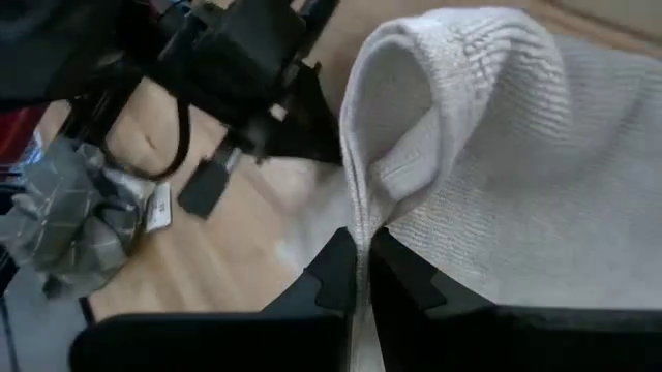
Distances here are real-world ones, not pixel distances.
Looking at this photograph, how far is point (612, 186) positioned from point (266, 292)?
0.236m

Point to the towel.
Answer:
(364, 196)

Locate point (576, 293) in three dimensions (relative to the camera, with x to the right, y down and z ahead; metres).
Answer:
(0.126, 0.055, 0.170)

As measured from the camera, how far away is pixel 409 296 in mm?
64

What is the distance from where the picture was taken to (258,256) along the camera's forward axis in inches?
11.06

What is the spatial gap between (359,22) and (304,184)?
142mm

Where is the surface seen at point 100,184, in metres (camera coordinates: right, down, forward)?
(-0.250, -0.003, 0.362)

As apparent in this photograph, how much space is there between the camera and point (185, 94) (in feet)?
0.595

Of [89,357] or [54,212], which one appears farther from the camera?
[54,212]

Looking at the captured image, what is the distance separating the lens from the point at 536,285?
7.02 inches

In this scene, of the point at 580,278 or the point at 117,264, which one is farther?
the point at 117,264

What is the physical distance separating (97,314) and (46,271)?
0.070 meters

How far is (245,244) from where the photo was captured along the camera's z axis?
29.0cm

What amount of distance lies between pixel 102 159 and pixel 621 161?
45.9cm

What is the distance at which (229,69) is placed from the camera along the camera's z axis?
6.10 inches

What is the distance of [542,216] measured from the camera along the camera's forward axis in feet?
0.589

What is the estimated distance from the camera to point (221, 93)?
176 millimetres
